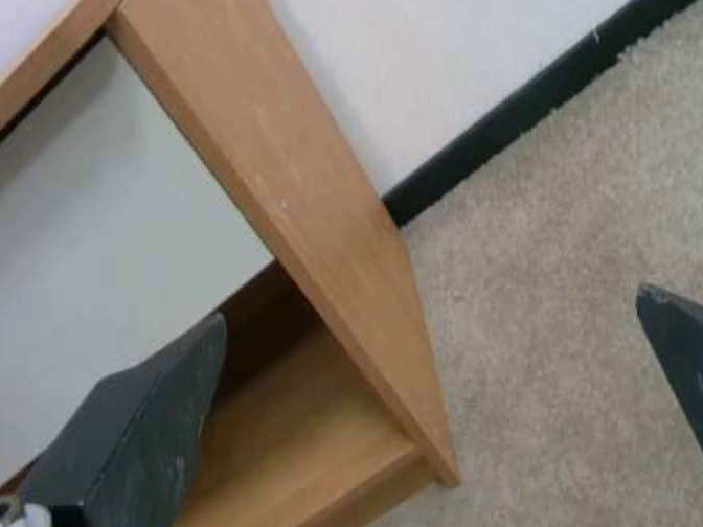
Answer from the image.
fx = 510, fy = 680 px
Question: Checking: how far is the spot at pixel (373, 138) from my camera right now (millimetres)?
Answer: Roughly 759 millimetres.

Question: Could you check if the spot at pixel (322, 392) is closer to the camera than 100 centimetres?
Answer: Yes.

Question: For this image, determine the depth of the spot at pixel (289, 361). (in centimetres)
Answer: That's 67.4 centimetres.

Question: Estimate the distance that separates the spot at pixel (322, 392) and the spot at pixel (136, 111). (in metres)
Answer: Best guess: 0.353 metres.

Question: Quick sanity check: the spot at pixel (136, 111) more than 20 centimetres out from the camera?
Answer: Yes.

